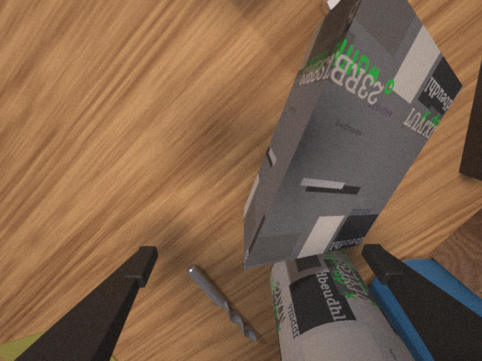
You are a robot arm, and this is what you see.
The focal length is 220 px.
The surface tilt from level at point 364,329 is 90°.
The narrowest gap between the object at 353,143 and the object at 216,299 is 6.3 centimeters.
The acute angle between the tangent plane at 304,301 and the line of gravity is 0°.
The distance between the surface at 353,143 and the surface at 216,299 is 15.8 centimeters.
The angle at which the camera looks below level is 69°.
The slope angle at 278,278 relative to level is 90°.
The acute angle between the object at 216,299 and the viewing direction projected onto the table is 36°.
